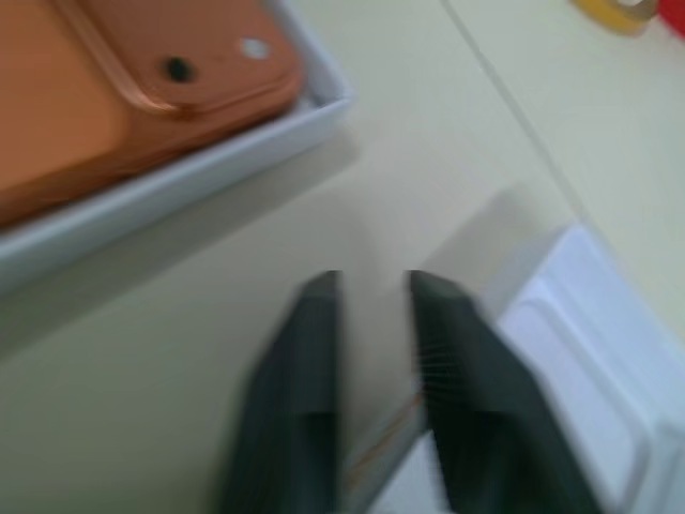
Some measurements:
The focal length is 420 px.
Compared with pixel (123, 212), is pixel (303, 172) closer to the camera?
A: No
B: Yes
A

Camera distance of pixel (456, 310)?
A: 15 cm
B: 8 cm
B

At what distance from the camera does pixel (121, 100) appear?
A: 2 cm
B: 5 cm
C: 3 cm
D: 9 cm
D

